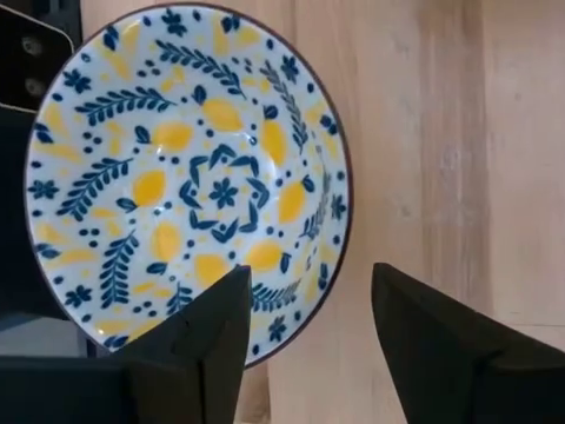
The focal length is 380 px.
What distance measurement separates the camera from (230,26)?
113mm

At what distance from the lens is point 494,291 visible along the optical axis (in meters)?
0.147

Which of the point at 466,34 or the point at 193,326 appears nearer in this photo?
the point at 193,326

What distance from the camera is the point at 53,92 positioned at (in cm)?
12.7

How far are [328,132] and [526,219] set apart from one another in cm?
8.8

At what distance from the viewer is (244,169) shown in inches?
6.20

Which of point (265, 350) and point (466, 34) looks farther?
point (466, 34)

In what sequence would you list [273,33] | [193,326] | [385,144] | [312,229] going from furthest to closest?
1. [385,144]
2. [312,229]
3. [273,33]
4. [193,326]

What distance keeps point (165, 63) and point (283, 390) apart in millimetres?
144

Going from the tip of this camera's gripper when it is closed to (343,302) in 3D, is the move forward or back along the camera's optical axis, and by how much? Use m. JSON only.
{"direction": "forward", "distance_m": 0.053}

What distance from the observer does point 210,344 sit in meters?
0.062

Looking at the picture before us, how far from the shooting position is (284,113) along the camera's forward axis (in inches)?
5.39

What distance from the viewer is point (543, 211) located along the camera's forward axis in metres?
0.141

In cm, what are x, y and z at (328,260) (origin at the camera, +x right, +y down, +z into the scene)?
(1.3, 1.4, 11.0)

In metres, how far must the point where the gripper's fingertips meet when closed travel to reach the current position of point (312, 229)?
0.028

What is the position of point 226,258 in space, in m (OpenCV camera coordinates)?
(-0.024, 0.020, 0.161)

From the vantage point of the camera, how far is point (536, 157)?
0.141m

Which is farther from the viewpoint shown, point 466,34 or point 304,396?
point 304,396

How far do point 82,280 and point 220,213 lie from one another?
58 mm

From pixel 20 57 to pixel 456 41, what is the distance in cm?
17.4

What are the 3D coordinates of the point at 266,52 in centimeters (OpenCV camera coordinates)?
(-0.5, -4.7, 11.2)

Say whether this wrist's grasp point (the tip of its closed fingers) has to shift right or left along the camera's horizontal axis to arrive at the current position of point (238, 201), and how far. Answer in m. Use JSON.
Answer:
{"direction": "left", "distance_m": 0.026}

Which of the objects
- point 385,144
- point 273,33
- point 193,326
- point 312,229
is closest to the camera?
point 193,326

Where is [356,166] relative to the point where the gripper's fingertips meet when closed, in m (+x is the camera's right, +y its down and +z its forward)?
(0.023, -0.038, 0.049)

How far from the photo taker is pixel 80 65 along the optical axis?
125 millimetres

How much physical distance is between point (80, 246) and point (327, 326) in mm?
105

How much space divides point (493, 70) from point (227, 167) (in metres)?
0.108
